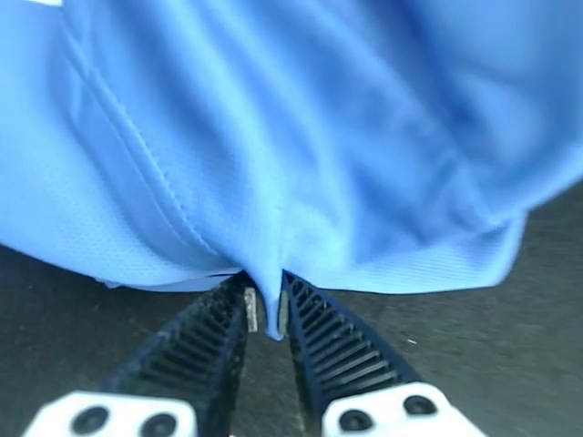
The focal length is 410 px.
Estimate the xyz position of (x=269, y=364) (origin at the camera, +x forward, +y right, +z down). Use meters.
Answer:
(0.169, -0.007, 0.062)

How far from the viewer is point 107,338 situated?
0.540 ft

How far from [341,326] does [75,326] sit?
0.115m

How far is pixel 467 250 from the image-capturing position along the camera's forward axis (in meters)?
0.150

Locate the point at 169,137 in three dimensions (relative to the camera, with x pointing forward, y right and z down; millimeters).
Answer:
(129, -36, -23)

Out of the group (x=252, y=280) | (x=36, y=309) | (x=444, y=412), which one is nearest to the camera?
(x=444, y=412)

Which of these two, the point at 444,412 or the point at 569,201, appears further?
the point at 569,201

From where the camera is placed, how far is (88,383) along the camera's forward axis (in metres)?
0.173

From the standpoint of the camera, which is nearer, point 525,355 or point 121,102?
point 121,102

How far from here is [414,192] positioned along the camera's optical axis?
0.492ft

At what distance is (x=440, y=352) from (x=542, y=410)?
2.17 inches

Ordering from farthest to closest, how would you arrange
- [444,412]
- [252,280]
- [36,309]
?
[36,309] > [252,280] > [444,412]

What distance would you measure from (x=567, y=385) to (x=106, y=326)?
0.613 ft

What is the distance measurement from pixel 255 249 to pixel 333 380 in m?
0.053

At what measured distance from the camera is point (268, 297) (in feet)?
0.413

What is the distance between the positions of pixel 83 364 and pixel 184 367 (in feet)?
0.346

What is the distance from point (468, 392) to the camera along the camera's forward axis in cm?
17.1

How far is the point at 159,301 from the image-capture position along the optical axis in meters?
0.158

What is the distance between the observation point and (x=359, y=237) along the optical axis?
151 mm

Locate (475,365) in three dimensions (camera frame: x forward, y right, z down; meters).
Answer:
(0.166, 0.075, 0.061)

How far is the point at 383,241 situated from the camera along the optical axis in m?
0.152

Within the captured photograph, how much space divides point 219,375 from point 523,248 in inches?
4.64

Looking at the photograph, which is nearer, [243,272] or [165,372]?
[165,372]
